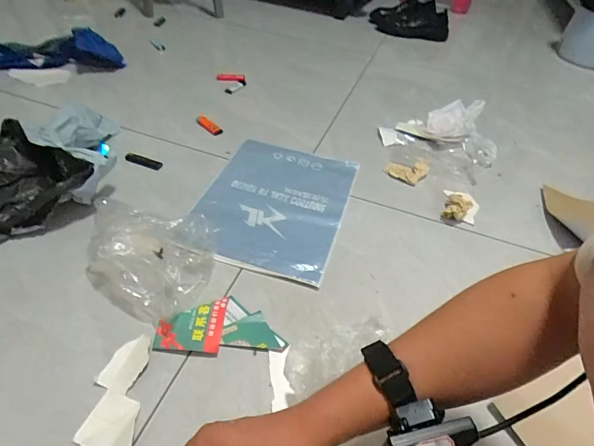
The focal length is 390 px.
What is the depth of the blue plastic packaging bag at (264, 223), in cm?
75.1
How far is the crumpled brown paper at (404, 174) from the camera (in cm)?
85.7
